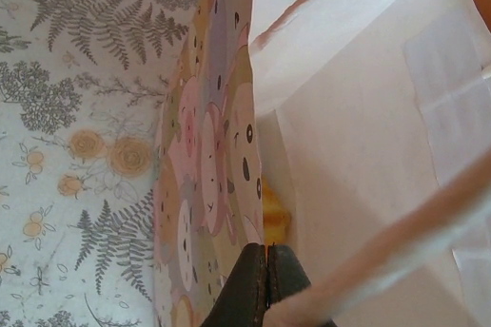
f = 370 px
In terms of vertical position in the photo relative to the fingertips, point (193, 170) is further up.
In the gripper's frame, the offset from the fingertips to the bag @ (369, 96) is 3 in to the right, 1 in down and 8 in forward.
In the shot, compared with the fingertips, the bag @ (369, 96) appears higher.
